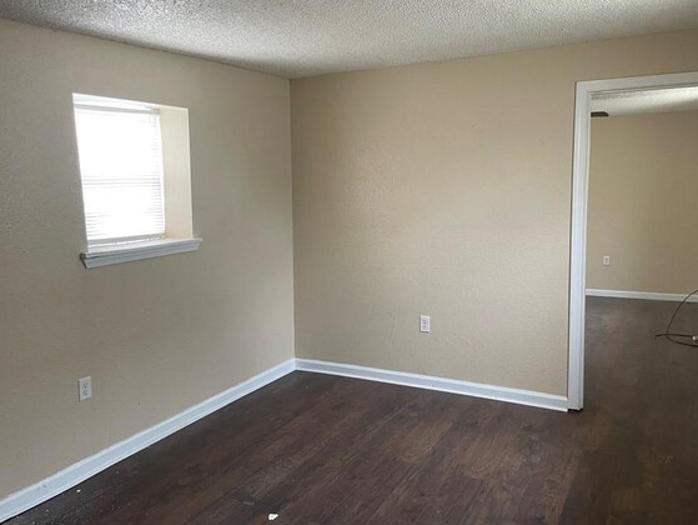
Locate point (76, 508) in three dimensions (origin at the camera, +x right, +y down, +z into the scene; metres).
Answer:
(-1.24, 1.11, 2.63)

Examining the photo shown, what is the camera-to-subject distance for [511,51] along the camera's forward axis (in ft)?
11.4

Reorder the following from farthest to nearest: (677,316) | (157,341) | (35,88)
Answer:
(677,316)
(157,341)
(35,88)

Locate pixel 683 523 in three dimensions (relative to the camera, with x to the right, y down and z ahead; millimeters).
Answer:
(1407, 1095, 2378)

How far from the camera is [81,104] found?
296 cm

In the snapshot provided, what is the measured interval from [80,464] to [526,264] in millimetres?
2755

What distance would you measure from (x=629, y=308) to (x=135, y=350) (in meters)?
5.49

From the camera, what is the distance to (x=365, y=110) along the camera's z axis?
4.02 meters

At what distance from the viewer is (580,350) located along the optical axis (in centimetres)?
352

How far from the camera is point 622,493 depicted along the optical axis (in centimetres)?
263

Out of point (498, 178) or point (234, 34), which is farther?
point (498, 178)

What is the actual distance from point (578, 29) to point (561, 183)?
89 centimetres

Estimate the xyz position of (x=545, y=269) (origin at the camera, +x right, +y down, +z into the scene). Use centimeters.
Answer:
(123, 4, 354)

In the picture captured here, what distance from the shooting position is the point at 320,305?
440cm

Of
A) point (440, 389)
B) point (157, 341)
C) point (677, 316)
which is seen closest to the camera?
point (157, 341)

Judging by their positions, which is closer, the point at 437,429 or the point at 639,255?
the point at 437,429

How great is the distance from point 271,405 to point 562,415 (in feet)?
6.08

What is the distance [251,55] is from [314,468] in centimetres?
237

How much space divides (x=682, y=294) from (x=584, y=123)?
4.45 metres

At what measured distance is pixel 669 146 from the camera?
6658mm

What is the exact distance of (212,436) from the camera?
10.9 ft

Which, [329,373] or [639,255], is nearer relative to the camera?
[329,373]

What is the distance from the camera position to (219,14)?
2553mm
